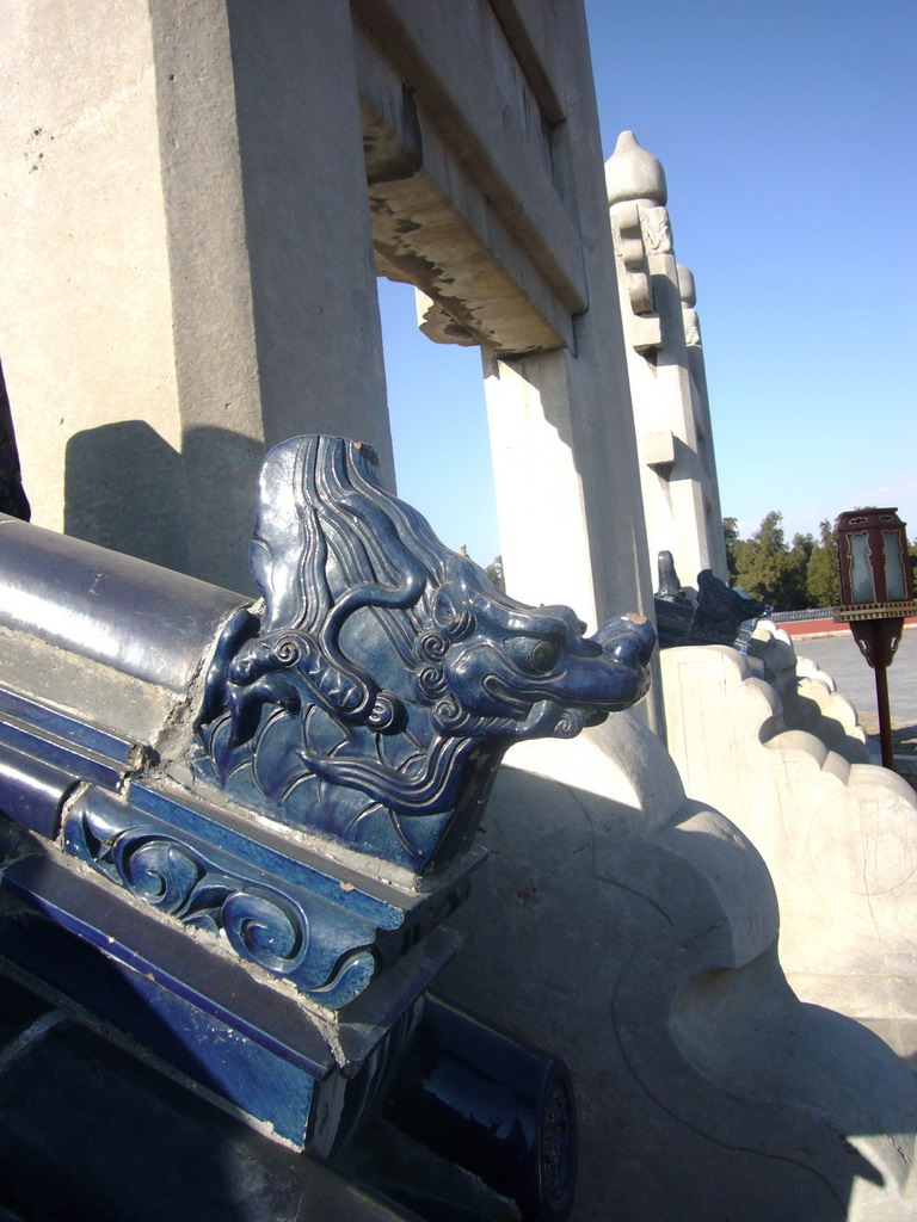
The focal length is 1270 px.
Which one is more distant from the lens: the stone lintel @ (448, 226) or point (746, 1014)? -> It would be the stone lintel @ (448, 226).
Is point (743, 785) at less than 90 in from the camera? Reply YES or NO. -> NO.
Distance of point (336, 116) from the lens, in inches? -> I'd say 90.2 in.
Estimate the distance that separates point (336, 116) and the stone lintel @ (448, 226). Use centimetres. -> The distance is about 96.6 cm.
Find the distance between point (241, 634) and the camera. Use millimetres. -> Roughly 1519 mm.
